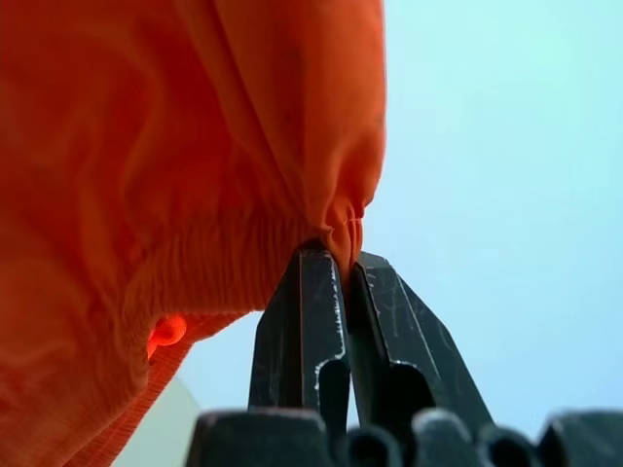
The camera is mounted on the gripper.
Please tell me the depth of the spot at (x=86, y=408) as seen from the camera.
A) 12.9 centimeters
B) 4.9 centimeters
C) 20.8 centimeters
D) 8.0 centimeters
A) 12.9 centimeters
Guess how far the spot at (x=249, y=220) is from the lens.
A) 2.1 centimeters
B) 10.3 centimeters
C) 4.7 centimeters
B) 10.3 centimeters
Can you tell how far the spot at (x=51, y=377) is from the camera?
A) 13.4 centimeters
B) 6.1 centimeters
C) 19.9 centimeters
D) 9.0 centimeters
A) 13.4 centimeters
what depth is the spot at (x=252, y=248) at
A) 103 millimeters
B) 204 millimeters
A) 103 millimeters
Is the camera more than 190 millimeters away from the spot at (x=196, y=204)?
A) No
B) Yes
A) No
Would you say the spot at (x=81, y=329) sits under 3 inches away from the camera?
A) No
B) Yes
A) No
